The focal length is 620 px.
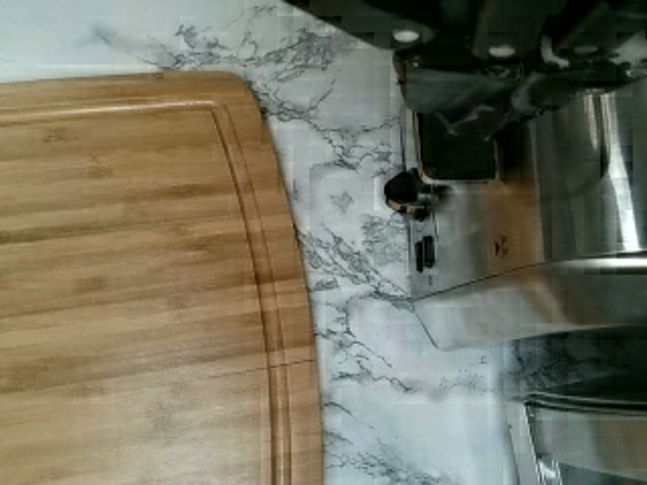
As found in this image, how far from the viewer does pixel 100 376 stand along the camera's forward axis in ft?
1.044

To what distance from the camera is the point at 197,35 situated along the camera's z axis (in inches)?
14.75

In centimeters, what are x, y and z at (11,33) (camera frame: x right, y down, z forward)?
(-17.6, -11.8, 36.3)

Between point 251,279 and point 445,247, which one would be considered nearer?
point 445,247

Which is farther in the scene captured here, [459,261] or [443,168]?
[459,261]

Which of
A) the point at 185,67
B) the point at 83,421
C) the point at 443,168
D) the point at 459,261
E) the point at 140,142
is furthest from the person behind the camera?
the point at 185,67

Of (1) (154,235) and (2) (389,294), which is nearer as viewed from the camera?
(1) (154,235)

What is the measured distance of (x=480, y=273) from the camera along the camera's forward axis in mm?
243

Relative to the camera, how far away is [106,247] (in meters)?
0.329

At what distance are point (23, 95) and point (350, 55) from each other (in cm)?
18.4

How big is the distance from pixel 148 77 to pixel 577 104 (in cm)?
23.6

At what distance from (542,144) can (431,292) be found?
0.369 ft

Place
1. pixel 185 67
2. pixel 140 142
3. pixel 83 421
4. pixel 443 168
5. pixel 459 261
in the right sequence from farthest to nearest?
pixel 185 67 → pixel 140 142 → pixel 83 421 → pixel 459 261 → pixel 443 168

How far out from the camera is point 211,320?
1.082ft

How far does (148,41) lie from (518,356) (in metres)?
0.285

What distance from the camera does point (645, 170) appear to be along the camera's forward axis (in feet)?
0.630

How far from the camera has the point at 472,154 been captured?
0.708 feet

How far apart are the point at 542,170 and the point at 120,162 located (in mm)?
224

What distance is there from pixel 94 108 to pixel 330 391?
0.200 metres

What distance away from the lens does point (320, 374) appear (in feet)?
1.146

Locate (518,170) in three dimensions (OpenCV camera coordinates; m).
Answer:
(0.069, -0.025, 0.216)

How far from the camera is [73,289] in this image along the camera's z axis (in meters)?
0.324

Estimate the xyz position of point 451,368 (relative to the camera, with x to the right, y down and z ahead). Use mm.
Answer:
(74, 73, 357)
